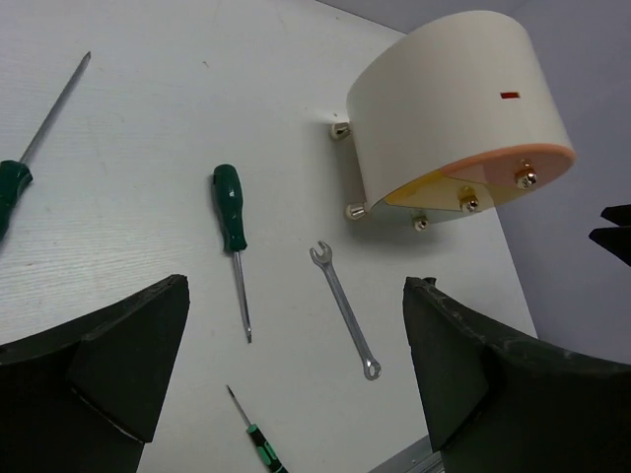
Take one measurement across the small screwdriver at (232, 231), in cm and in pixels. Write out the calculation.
True size: about 19.6 cm
Edge pixels: (223, 165), (249, 342)
Apparent size = sqrt((249 - 223)^2 + (342 - 165)^2) = 179 px
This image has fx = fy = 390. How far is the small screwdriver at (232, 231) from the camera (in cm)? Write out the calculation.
Depth = focal length * true size / apparent size = 390 * 19.6 / 179 = 42.7 cm
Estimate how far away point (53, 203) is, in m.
0.346
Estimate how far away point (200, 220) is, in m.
0.422
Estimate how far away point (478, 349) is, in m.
0.082
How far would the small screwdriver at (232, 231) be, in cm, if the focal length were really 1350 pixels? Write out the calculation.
Depth = focal length * true size / apparent size = 1350 * 19.6 / 179 = 147.8 cm
